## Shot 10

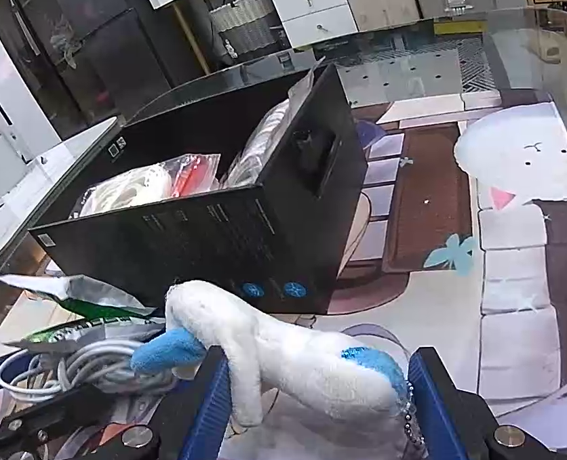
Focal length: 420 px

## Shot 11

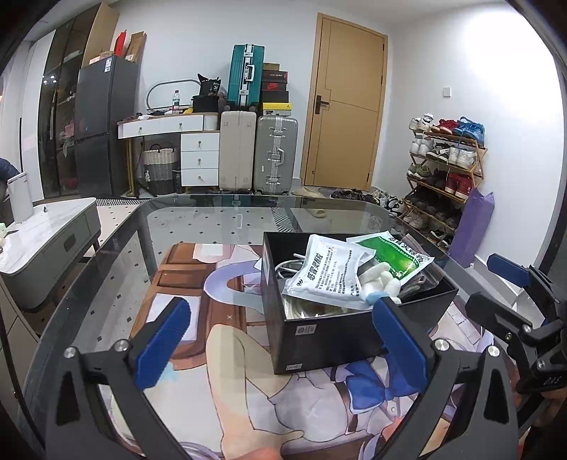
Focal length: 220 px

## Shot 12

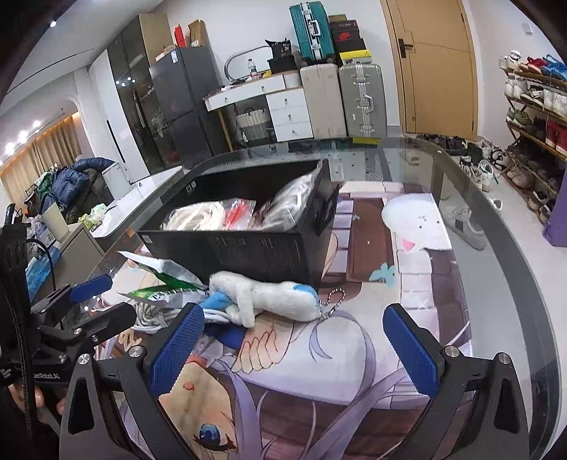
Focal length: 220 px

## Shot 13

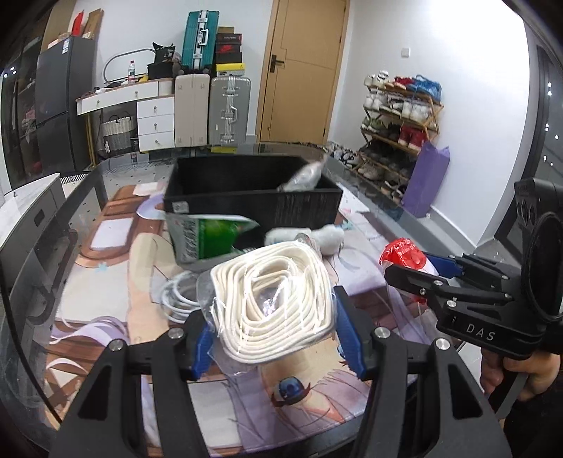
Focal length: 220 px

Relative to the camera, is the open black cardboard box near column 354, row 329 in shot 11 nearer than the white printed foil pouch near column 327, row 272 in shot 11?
yes

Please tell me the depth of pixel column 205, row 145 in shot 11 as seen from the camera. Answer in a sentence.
Looking through the camera, pixel column 205, row 145 in shot 11 is about 1661 mm away.

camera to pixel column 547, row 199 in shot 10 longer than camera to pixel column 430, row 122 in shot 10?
no

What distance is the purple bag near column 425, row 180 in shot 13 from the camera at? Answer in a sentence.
Along the camera's viewing axis, the purple bag near column 425, row 180 in shot 13 is 1182 mm out.

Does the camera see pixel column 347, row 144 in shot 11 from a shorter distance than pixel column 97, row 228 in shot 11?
no

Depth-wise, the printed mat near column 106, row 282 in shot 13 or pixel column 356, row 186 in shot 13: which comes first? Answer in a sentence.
Out of the printed mat near column 106, row 282 in shot 13 and pixel column 356, row 186 in shot 13, closest to the camera is the printed mat near column 106, row 282 in shot 13.

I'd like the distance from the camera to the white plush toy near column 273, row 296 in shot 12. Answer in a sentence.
The distance between the lens and the white plush toy near column 273, row 296 in shot 12 is 148 mm.

